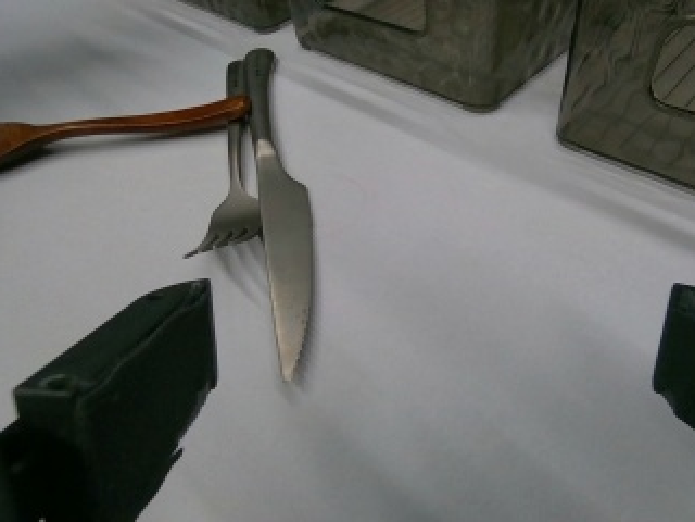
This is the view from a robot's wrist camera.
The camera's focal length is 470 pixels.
> farther from camera: the spot at column 661, row 292 or the knife located at column 285, row 231?
The knife located at column 285, row 231
> Depth estimate for the spot at column 222, row 281, please.
185mm
> Farther one, the spot at column 209, row 453 or the spot at column 168, row 55?
The spot at column 168, row 55
> Tell me how far into the scene the spot at column 496, row 175 sits, measured from the camera.
197mm
> How far off is the spot at column 200, row 486 from whoever took this picture?
135mm
